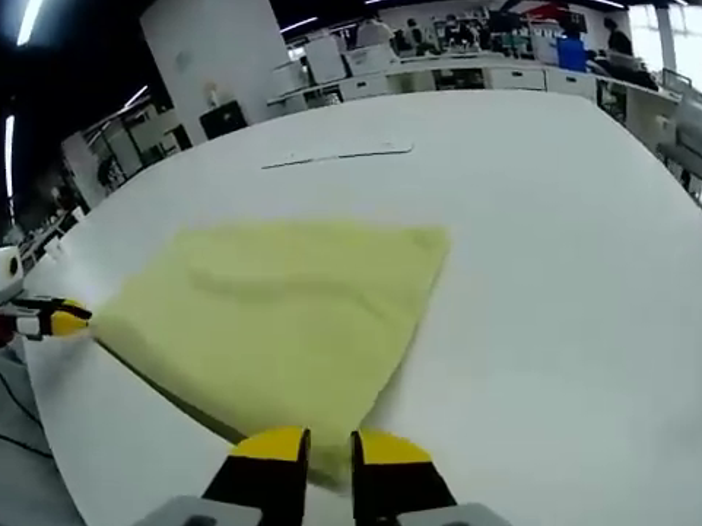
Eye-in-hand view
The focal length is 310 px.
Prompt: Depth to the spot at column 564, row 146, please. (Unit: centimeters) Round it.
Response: Approximately 37 centimeters.

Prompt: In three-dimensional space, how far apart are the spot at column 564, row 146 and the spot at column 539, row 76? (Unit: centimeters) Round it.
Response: Approximately 187 centimeters.

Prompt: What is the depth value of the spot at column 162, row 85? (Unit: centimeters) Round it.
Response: Approximately 250 centimeters.

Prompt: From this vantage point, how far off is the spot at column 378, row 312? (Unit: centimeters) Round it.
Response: Approximately 20 centimeters.

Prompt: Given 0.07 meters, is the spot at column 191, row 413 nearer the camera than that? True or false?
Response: False.

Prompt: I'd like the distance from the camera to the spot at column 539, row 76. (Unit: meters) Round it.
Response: Approximately 1.53 meters.

